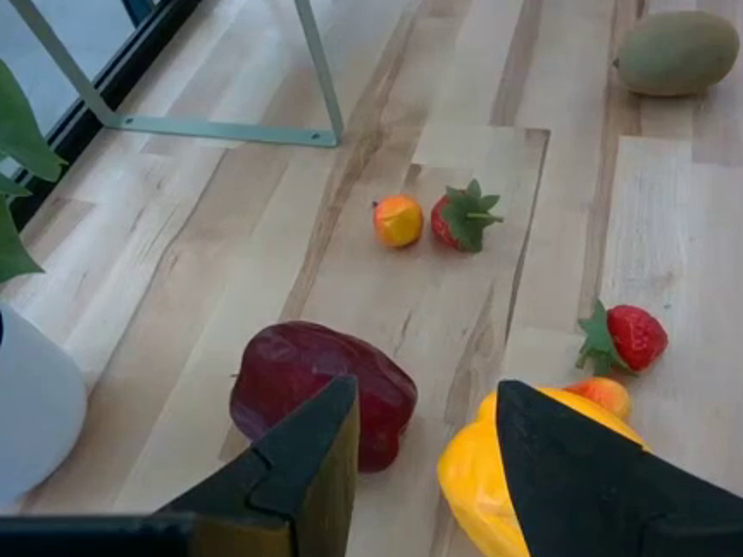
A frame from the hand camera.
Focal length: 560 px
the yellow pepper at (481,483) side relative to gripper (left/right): right
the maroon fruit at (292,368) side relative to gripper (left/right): left
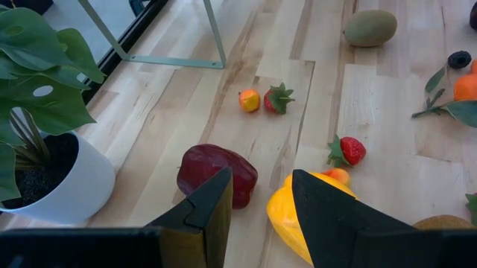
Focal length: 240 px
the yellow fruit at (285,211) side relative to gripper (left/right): right
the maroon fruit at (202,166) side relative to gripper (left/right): left
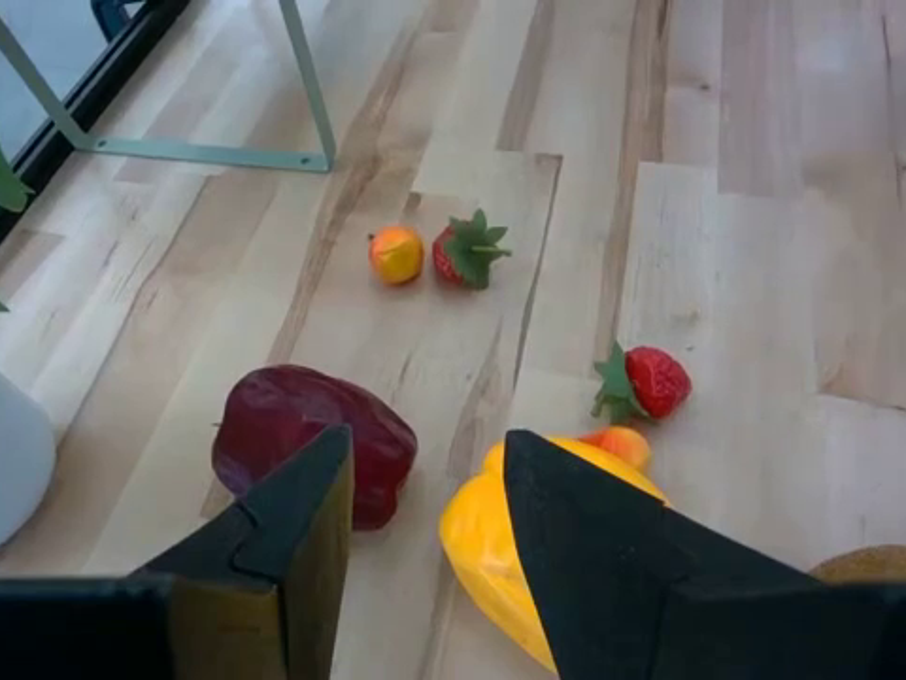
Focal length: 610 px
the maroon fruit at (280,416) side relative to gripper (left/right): left
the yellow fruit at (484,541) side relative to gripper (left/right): right
